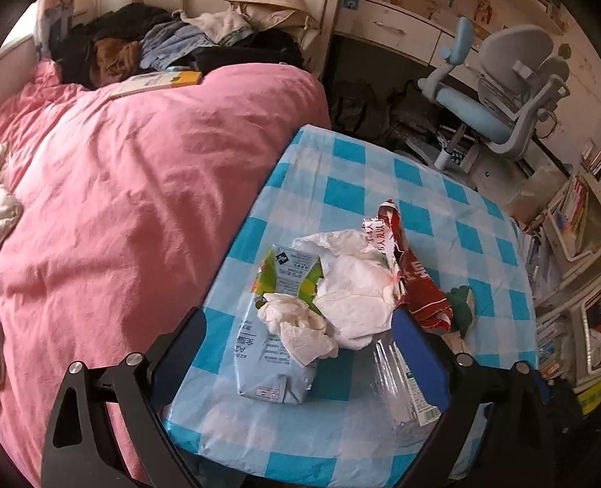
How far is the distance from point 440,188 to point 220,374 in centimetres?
47.2

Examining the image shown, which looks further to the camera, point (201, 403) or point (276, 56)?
point (276, 56)

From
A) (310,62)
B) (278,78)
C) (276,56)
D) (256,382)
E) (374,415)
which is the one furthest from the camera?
(310,62)

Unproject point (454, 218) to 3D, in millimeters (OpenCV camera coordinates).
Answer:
(273, -45, 360)

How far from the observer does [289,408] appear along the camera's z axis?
0.155m

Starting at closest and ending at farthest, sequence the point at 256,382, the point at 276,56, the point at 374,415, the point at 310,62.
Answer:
1. the point at 256,382
2. the point at 374,415
3. the point at 276,56
4. the point at 310,62

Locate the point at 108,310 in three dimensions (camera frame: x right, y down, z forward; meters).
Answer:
(-0.144, 0.051, 0.131)

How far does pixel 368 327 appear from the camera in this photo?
0.160m

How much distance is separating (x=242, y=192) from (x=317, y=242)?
11.2 cm

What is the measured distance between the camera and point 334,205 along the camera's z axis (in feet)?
1.006

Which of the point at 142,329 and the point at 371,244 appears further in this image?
the point at 371,244

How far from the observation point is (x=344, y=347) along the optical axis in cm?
16.2

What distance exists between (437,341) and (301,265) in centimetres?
13.3

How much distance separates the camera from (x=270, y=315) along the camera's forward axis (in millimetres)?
153

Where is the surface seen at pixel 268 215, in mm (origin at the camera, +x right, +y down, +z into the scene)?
(-36, -33, 270)

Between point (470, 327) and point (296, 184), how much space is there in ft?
0.988

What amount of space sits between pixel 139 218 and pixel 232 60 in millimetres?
568

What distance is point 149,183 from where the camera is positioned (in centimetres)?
20.4

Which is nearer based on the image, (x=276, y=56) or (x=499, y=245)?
(x=499, y=245)

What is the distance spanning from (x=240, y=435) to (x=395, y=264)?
17.7 centimetres

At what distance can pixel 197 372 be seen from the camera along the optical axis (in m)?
0.156

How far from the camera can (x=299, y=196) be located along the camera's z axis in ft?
0.985

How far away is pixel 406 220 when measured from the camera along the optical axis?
0.325 meters
